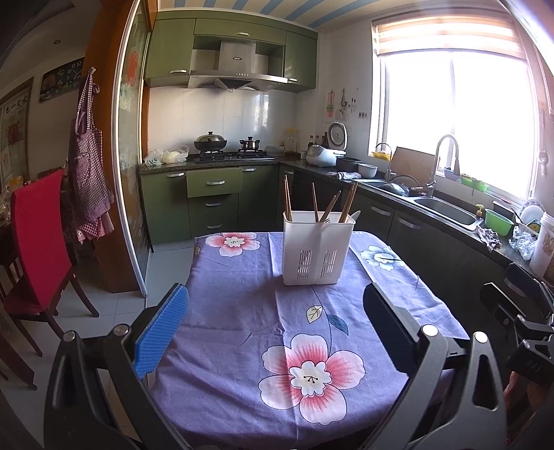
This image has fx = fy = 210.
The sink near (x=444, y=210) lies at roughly 0.976 m from the camera.
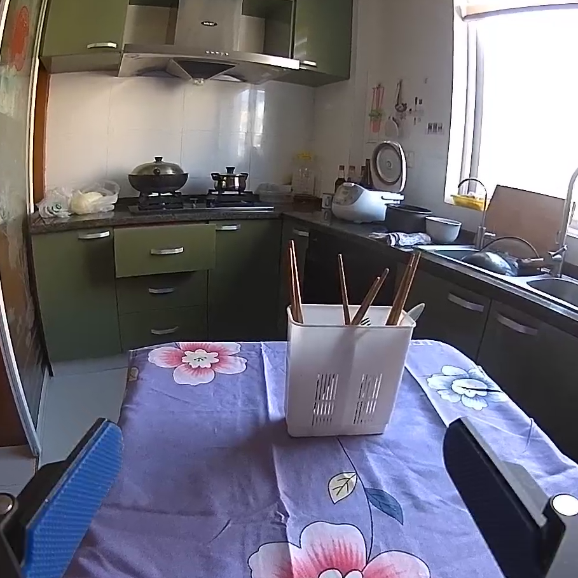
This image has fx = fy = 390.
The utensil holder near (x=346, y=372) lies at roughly 0.441 m from the camera.
